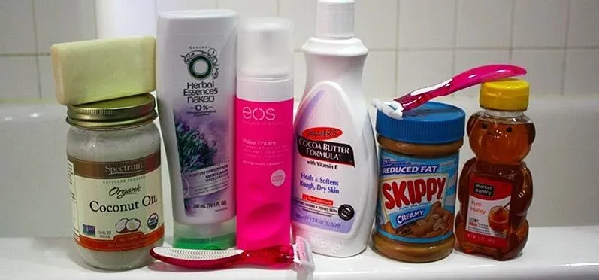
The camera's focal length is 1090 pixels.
(1) I'd like to know the width of the honey bear bottle at [496, 174].
[A] 3.1 cm [B] 5.8 cm
Solution: [B] 5.8 cm
(2) Grasp planning: width of the peanut butter jar at [417, 182]?
[A] 3.1 cm [B] 1.5 cm [C] 0.7 cm [D] 6.4 cm
Solution: [D] 6.4 cm
(3) Find the distance between the peanut butter jar at [417, 182] and the camera.
[A] 252.4 cm [B] 152.2 cm [C] 418.5 cm [D] 91.8 cm
Solution: [D] 91.8 cm
